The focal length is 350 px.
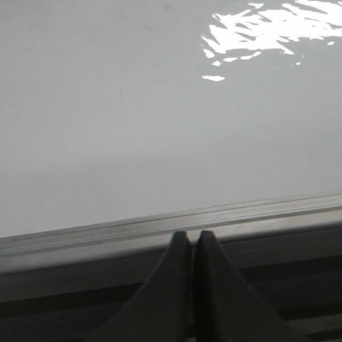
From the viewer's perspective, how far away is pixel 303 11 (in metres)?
0.20

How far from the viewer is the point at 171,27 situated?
0.672 feet

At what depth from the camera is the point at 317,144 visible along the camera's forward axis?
0.19 metres

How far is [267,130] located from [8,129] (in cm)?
14.8

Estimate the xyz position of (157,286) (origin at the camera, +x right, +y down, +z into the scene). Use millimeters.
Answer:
(-3, 26, 81)

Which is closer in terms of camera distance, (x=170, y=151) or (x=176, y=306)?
(x=176, y=306)

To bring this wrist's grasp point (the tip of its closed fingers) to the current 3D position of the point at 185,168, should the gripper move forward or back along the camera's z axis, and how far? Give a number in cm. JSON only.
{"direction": "forward", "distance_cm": 7.9}

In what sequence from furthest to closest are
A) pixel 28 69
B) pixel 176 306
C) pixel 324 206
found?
pixel 28 69 > pixel 324 206 > pixel 176 306

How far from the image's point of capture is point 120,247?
0.629 ft

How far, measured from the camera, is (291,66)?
19.8 cm

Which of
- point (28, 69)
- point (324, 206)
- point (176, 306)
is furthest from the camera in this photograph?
point (28, 69)

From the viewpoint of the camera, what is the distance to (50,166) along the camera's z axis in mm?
203

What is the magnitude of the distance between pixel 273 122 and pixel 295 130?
0.52 inches

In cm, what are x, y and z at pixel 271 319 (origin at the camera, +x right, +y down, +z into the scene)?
(1.9, 2.9, 6.9)

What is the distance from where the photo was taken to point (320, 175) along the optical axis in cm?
18.9

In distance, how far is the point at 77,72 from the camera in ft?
0.68

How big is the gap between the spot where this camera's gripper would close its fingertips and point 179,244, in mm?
18

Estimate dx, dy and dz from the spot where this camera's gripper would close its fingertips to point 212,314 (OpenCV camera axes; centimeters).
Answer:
(0.1, 0.0, -4.7)

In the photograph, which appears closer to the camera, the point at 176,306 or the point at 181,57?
the point at 176,306

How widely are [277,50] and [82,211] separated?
5.64 inches

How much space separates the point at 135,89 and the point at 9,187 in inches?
3.51

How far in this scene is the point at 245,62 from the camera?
200 millimetres

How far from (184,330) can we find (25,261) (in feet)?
0.48

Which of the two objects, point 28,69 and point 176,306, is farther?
point 28,69

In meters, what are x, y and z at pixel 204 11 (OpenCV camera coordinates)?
(0.020, -0.094, 0.204)

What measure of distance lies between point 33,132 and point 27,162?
0.67 inches

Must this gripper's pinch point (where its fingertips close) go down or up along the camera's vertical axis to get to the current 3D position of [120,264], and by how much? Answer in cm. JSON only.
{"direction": "down", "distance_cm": 2.0}
